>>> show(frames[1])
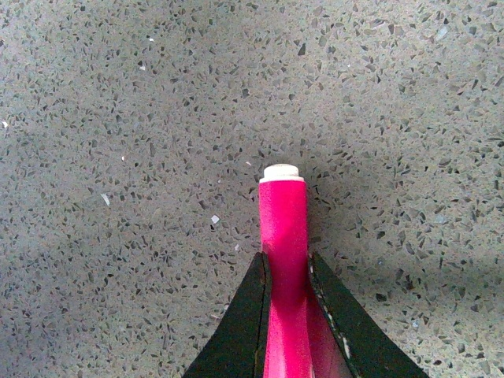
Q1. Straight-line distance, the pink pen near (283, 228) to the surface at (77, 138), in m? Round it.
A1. ~0.10 m

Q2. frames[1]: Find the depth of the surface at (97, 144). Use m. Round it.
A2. ~0.14 m

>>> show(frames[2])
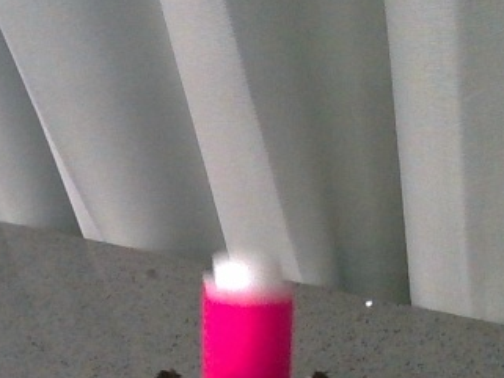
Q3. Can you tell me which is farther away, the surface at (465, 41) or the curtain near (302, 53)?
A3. The curtain near (302, 53)

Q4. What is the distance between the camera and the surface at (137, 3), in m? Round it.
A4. ~0.44 m

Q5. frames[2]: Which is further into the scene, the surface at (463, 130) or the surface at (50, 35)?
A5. The surface at (50, 35)

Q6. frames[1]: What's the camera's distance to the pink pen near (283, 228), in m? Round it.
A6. ~0.09 m

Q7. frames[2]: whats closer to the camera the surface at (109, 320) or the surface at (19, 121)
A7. The surface at (109, 320)

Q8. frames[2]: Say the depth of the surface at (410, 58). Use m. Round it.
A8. ~0.32 m

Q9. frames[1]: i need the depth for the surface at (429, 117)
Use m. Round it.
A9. ~0.10 m

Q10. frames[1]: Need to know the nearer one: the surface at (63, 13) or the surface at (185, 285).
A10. The surface at (185, 285)

